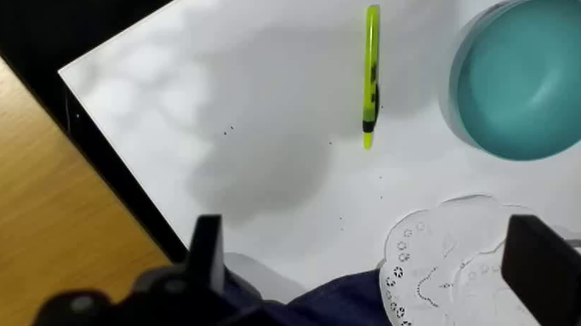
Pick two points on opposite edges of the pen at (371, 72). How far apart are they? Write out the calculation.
Real span ≈ 15.5 cm
Edges: (369, 148), (374, 5)
Apparent span = √((374 - 369)² + (148 - 5)²) = 143 px
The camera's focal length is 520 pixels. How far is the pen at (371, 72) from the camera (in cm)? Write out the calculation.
Depth = focal length × real span / apparent span = 520 × 15.5 / 143 = 56.4 cm
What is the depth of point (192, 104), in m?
0.571
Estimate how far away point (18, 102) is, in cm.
55.2
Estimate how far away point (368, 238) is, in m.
0.646
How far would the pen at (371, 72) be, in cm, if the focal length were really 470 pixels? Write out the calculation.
Depth = focal length × real span / apparent span = 470 × 15.5 / 143 = 50.9 cm
